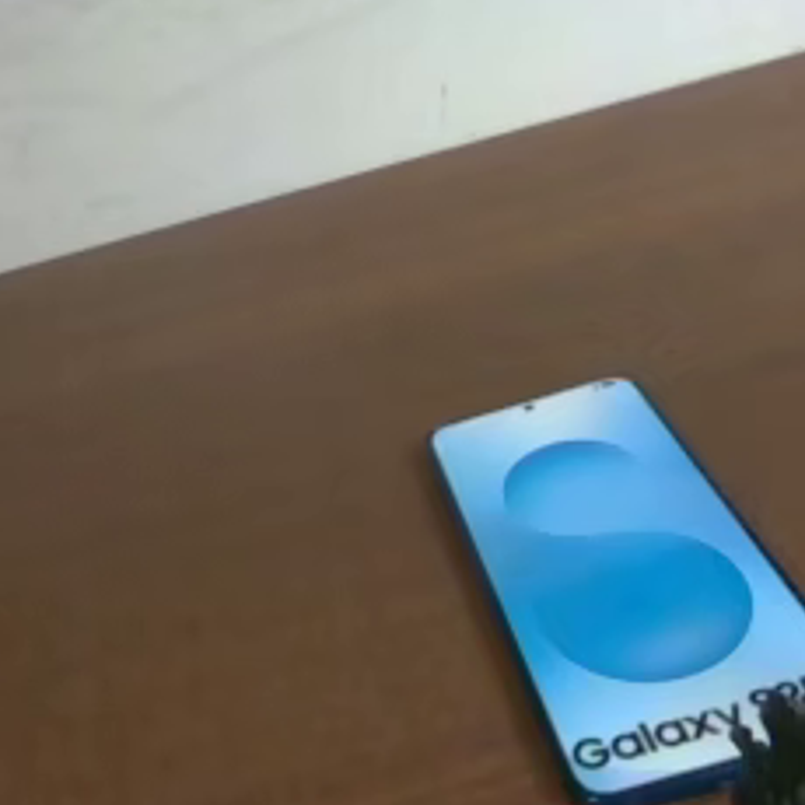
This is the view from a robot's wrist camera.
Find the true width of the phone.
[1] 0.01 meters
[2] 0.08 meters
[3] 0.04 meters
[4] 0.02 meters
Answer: [2]
